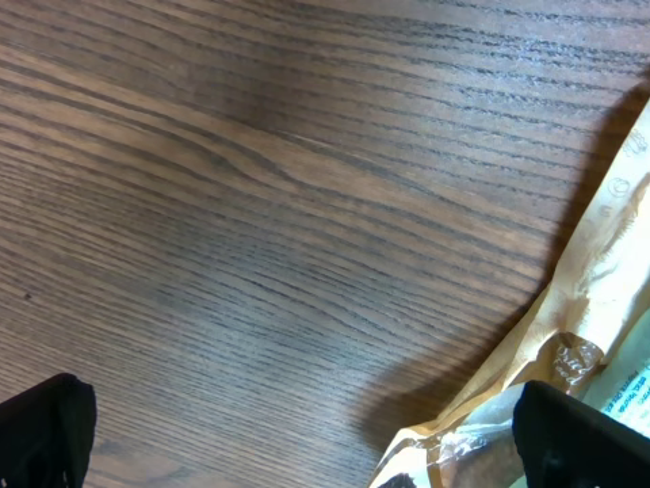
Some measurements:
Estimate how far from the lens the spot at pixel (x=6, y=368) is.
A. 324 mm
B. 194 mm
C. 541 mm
B
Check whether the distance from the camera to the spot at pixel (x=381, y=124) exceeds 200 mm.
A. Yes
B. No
B
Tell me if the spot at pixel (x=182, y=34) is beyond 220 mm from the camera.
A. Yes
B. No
B
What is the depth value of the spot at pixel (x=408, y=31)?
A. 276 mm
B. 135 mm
B
